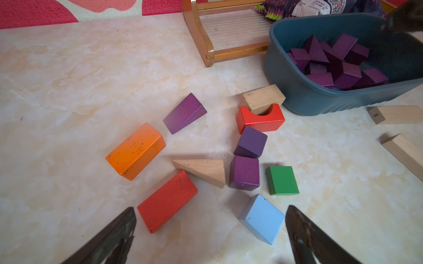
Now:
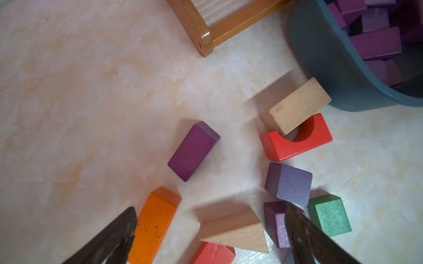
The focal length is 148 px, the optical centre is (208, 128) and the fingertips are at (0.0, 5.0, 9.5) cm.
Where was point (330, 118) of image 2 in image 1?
[289, 119]
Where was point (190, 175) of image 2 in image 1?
[177, 130]
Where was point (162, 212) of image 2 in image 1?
[150, 135]
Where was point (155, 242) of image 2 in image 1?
[137, 154]
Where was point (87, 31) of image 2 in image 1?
[138, 41]
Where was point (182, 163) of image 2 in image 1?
[174, 118]
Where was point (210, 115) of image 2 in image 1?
[203, 98]
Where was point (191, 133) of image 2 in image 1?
[187, 98]
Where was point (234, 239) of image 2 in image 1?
[199, 165]
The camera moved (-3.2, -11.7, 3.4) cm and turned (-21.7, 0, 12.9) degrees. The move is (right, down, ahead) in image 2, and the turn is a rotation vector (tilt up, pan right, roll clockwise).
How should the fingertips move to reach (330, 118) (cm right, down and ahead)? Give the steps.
In image 1: (289, 119)
Lens distortion: small
Without the rotation = (289, 119) rotated by (21.7, 0, -12.9) degrees = (288, 37)
Parallax in y = 37 - 118 = -81 px
Pixels from centre = 37 - 128 = -91 px
Depth = (focal length · move down - pixels from centre · move ahead) / parallax = (148 · (-11.7) - (-91) · 3.4) / (-81) = (-1731.6 - (-309.4)) / (-81) = -1422.2 / (-81) = 17.6 cm
Right of the camera = (x - centre x) · depth / focal length = (330 - 208) · 17.6 / 148 = 14.5 cm
Down from the camera = (y - centre y) · depth / focal length = (118 - 128) · 17.6 / 148 = -1.2 cm
Offset = (right, down, depth) - fingertips = (14.5, -1.2, 17.6) - (0.0, 5.0, 9.5) = (14.5, -6.2, 8.1) cm
Is that point where the fingertips would close? no
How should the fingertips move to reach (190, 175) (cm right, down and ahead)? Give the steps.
In image 1: (177, 130)
Lens distortion: small
Without the rotation = (177, 130) rotated by (21.7, 0, -12.9) degrees = (170, 80)
Parallax in y = 80 - 175 = -95 px
Pixels from centre = 80 - 128 = -48 px
Depth = (focal length · move down - pixels from centre · move ahead) / parallax = (148 · (-11.7) - (-48) · 3.4) / (-95) = (-1731.6 - (-163.2)) / (-95) = -1568.4 / (-95) = 16.5 cm
Right of the camera ≈ -2.1 cm
Down from the camera ≈ 4.9 cm
Offset = (right, down, depth) - fingertips = (-2.1, 4.9, 16.5) - (0.0, 5.0, 9.5) = (-2.1, -0.1, 7.0) cm
Is that point where the fingertips would close? no
